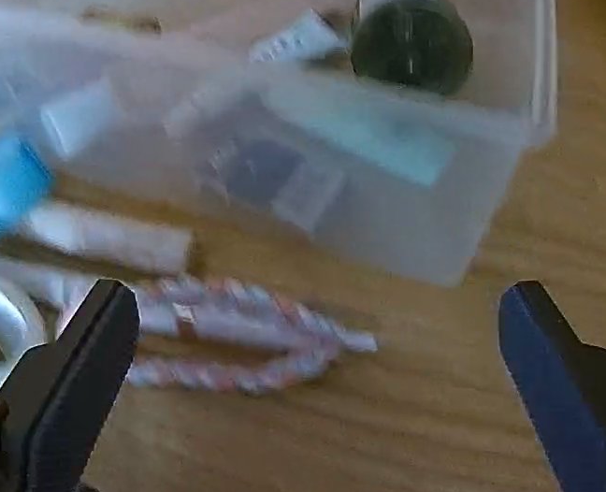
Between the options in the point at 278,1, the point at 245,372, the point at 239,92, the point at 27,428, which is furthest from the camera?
the point at 278,1

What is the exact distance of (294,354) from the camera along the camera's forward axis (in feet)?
0.540

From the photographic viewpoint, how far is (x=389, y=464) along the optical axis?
5.81 inches

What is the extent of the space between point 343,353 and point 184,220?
0.070 m

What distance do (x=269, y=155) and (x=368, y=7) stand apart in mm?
68

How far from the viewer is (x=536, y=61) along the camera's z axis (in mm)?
126

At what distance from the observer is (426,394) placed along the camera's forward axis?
15.8cm

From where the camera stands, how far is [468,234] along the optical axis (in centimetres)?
15.2

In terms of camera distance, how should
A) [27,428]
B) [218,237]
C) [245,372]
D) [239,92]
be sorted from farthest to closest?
1. [218,237]
2. [245,372]
3. [239,92]
4. [27,428]

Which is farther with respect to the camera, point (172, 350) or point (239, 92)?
point (172, 350)

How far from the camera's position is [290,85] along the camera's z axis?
12.6cm

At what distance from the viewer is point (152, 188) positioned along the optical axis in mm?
190

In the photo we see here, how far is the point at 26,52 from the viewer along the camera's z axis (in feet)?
0.487

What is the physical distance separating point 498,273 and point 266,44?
0.412 feet

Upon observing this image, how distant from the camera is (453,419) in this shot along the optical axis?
15.3 centimetres

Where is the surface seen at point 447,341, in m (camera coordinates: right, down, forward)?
(0.042, 0.029, 0.167)

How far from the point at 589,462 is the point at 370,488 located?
0.083 meters

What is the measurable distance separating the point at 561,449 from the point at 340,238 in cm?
10.5

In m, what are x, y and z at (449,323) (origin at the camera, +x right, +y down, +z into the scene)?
(0.044, 0.024, 0.170)

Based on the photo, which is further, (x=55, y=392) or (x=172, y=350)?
(x=172, y=350)

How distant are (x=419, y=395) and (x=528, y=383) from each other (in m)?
0.065

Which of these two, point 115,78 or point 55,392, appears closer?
point 55,392

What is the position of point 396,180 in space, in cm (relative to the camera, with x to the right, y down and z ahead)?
(2.3, -1.6, 14.2)
